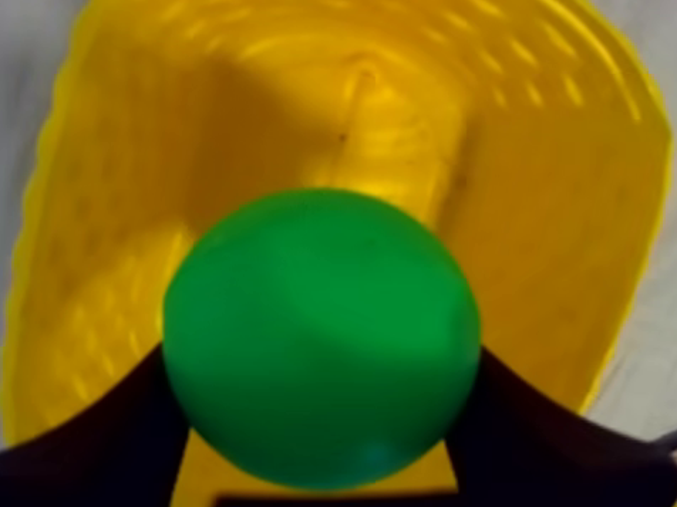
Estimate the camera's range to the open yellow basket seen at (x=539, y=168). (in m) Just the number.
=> 0.213
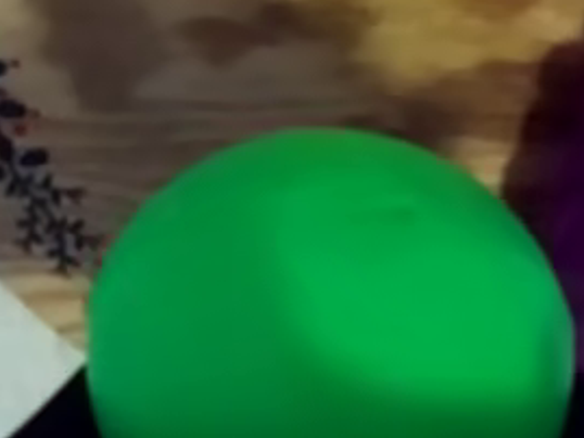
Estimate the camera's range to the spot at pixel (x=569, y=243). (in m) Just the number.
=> 0.214
